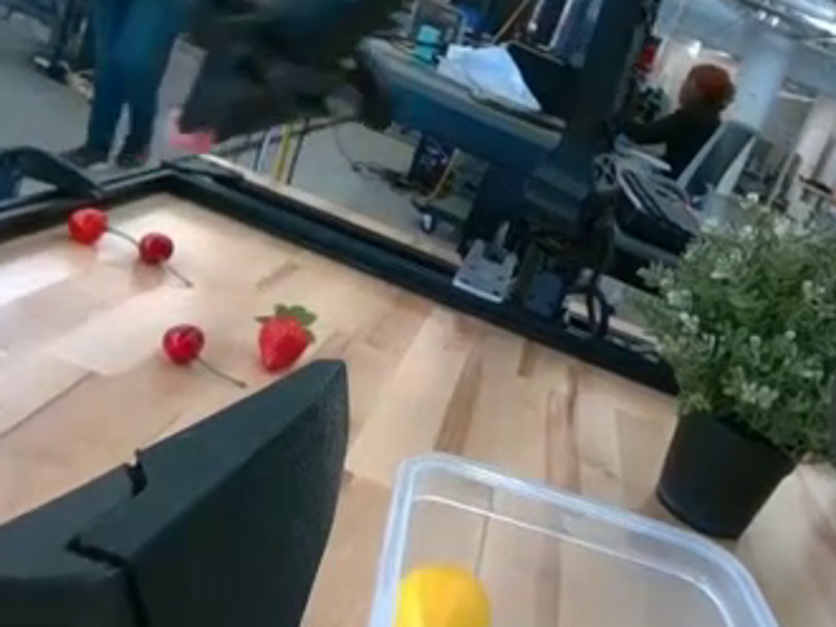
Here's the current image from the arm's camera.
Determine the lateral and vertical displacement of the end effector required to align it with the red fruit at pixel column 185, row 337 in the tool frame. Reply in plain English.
Aligning the claw with the red fruit at pixel column 185, row 337 in the end effector's frame takes 215 millimeters left and 162 millimeters down.

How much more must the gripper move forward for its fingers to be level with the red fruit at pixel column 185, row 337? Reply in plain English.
The axial distance from the jaws to the red fruit at pixel column 185, row 337 is 351 millimeters.

